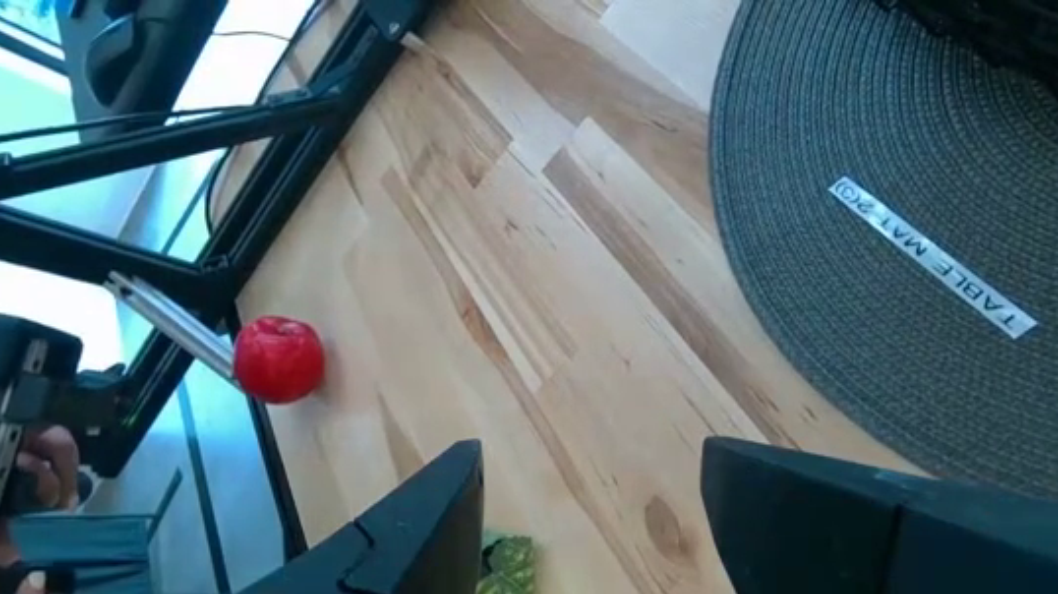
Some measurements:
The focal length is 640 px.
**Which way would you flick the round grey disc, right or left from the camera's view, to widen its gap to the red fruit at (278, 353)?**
right

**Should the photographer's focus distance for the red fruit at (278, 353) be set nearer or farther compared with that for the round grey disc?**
farther

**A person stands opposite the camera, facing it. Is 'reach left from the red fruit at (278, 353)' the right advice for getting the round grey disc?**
yes

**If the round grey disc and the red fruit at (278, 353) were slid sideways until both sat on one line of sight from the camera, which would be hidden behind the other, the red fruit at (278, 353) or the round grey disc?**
the red fruit

